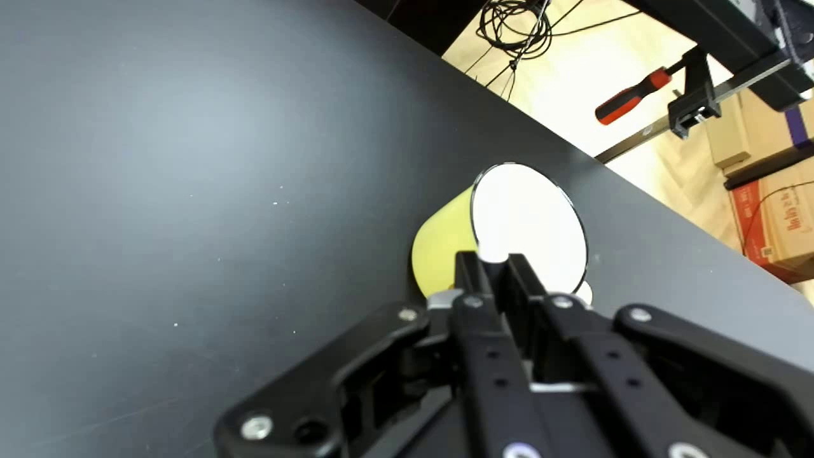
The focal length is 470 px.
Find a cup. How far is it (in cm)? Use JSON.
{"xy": [445, 245], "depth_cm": 30.2}
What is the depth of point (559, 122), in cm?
176.6
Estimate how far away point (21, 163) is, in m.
0.245
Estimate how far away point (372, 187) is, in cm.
34.9
